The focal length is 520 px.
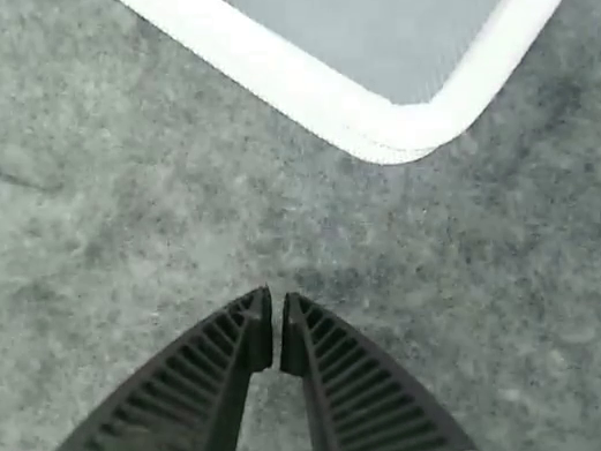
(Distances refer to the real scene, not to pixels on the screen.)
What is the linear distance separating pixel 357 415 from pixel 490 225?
7.3cm

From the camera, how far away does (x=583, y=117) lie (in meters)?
0.144

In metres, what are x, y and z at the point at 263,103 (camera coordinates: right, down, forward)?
(-0.010, -0.034, 0.143)

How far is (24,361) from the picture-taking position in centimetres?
13.7

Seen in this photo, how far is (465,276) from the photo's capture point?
0.139 meters

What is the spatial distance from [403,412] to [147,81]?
108mm

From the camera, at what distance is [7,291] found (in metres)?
0.138

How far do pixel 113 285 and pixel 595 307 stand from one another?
129mm

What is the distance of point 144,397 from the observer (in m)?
0.094

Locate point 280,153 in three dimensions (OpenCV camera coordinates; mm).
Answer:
(-5, -20, 142)

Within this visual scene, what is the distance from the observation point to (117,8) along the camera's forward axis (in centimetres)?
14.6

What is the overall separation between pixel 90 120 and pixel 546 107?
126 mm

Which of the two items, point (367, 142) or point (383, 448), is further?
point (367, 142)

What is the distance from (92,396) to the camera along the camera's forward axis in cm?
13.7

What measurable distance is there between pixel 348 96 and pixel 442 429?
2.77 inches

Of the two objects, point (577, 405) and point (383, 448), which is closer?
point (383, 448)

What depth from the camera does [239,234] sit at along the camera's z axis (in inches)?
5.49

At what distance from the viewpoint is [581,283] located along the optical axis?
0.139m

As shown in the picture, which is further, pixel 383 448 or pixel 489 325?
pixel 489 325

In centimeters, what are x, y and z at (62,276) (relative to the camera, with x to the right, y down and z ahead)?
(-6.2, 1.3, 13.9)
